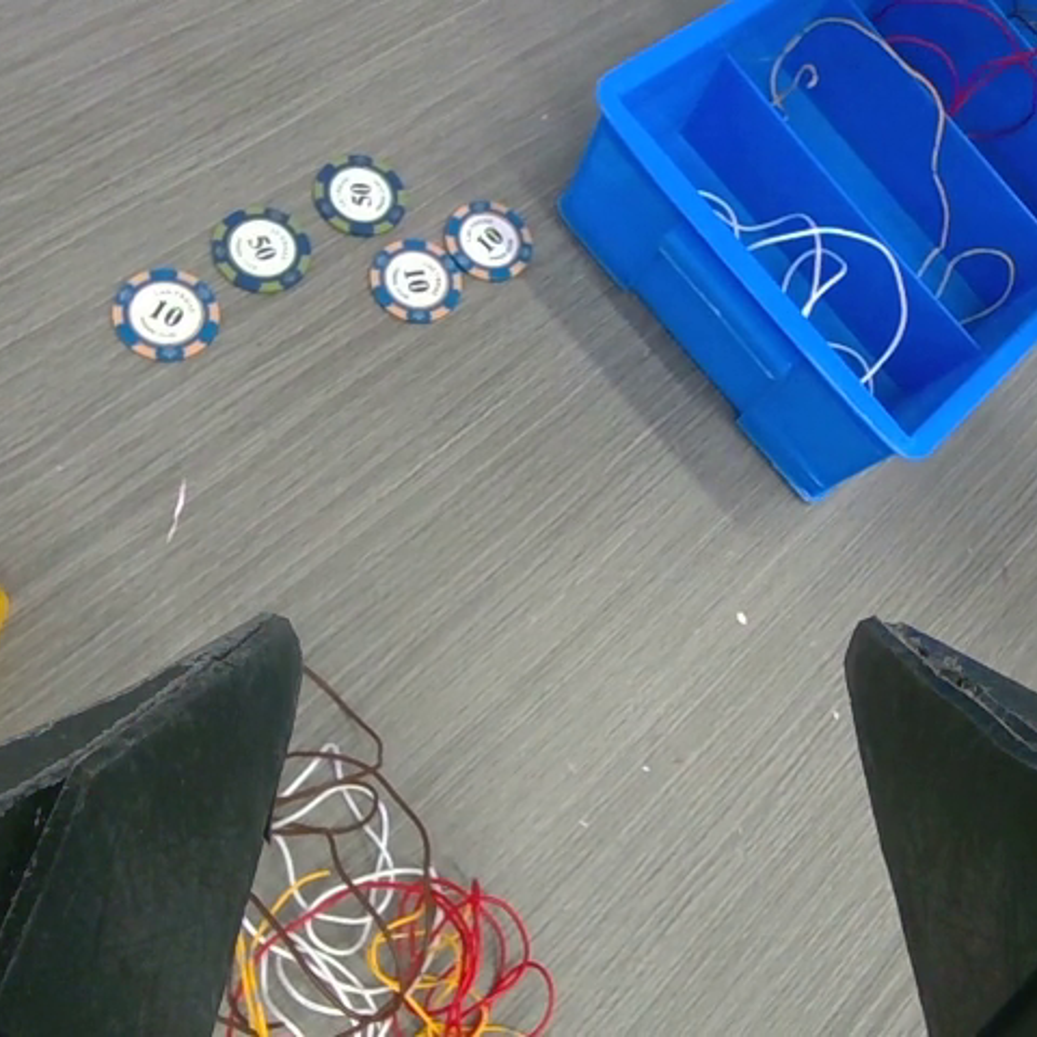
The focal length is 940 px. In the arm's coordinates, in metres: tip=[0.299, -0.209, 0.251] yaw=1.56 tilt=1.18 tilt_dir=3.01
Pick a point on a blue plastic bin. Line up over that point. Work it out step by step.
Blue plastic bin: at (755, 145)
Where the gripper would land: (422, 736)
Gap right in the image: about 0.136 m
Gap up in the image: about 0.273 m
Image right, in the arm's axes = (cos(yaw), sin(yaw)) = (cos(1.56), sin(1.56)) = (0.011, 1.000)
Image up, in the arm's axes = (-sin(yaw), cos(yaw)) = (-1.000, 0.011)
Move = gap right * image right + gap up * image up = 0.136 * (0.011, 1.000) + 0.273 * (-1.000, 0.011) = (-0.272, 0.139) m
Target = tip + move = (0.299, -0.209) + (-0.272, 0.139) = (0.027, -0.070) m
Distance to move = sqrt((-0.272)^2 + 0.139^2) = 0.305 m
Already lined up (within 0.02 m)? 0.305 >= 0.02, so no
